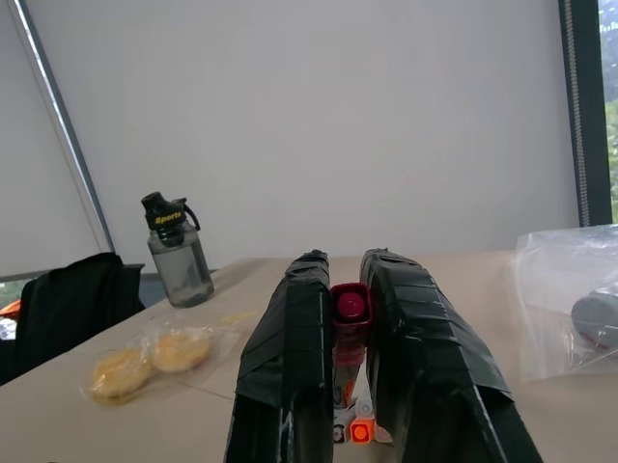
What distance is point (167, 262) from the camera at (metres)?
0.605 metres
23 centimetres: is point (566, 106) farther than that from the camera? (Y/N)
Y
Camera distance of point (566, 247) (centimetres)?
34.7 centimetres
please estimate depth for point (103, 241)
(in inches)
45.7 inches
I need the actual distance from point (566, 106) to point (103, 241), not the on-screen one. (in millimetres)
1192 millimetres
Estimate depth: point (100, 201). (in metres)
1.122 metres
